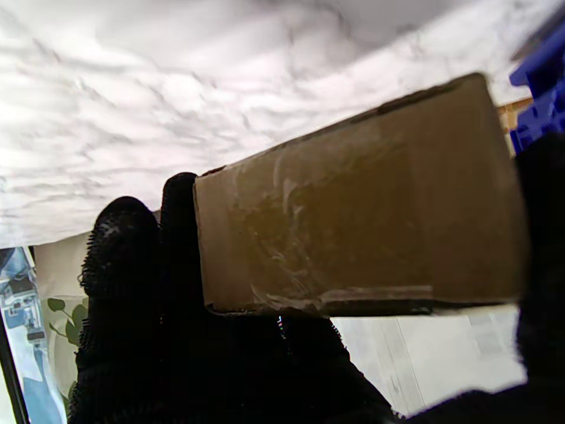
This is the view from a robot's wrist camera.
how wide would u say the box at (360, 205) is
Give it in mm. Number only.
43
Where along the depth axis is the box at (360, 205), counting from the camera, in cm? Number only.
6.8
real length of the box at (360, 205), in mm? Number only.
75
